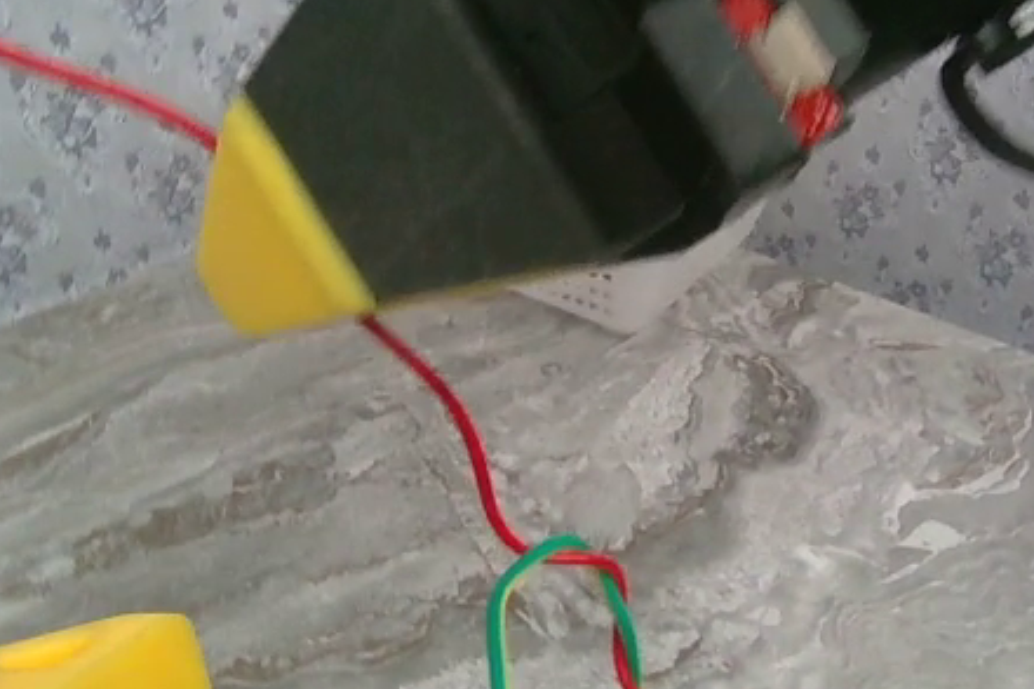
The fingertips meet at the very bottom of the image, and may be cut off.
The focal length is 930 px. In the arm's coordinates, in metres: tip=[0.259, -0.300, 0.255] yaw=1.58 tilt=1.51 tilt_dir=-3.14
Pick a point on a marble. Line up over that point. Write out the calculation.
Marble: at (901, 537)
Going straight down, the gripper lands: below the image
Error right in the image: about 0.147 m
Error up in the image: about 0.290 m
Image right, in the arm's axes = (cos(yaw), sin(yaw)) = (cos(1.58), sin(1.58)) = (-0.009, 1.000)
Image up, in the arm's axes = (-sin(yaw), cos(yaw)) = (-1.000, -0.009)
Move = error right * image right + error up * image up = 0.147 * (-0.009, 1.000) + 0.290 * (-1.000, -0.009) = (-0.291, 0.144) m
Goal = tip + move = (0.259, -0.300) + (-0.291, 0.144) = (-0.032, -0.156) m
Length of the move = sqrt((-0.291)^2 + 0.144^2) = 0.325 m
Lined up before moving (within 0.02 m)? 0.325 >= 0.02, so no
